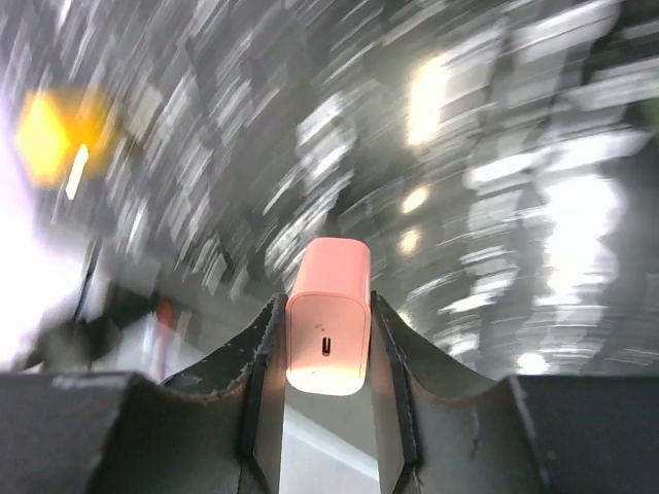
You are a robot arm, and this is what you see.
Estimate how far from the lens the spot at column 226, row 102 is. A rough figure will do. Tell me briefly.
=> Roughly 34 centimeters.
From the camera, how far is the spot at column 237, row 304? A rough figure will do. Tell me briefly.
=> It's roughly 46 centimeters from the lens.
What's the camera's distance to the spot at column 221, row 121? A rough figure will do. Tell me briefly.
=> Estimated at 35 centimeters.
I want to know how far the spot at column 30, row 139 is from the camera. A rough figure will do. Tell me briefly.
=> It's roughly 43 centimeters from the lens.
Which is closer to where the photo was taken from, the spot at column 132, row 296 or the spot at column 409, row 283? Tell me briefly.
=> The spot at column 409, row 283, I think.
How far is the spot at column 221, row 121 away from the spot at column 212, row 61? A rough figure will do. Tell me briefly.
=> Just about 5 centimeters.
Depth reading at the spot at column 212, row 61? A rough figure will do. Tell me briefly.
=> The camera is 33 centimeters from the spot at column 212, row 61.
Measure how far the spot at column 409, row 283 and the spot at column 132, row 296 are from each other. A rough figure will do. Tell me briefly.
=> About 39 centimeters apart.
